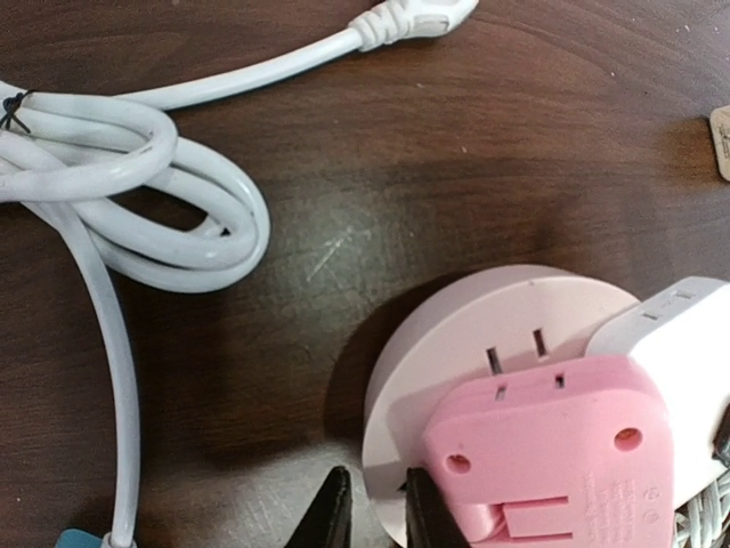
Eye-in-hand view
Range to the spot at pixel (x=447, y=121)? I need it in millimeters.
It's roughly 129 millimeters from the lens.
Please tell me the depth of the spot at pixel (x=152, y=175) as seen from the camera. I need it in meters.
0.073 meters.
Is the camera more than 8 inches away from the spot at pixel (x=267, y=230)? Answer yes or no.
No
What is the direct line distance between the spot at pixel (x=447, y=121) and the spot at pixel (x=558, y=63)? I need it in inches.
Estimated: 3.1 inches.
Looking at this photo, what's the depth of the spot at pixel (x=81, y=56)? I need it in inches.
Close to 3.5 inches.
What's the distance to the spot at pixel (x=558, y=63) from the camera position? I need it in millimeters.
148 millimeters, roughly.
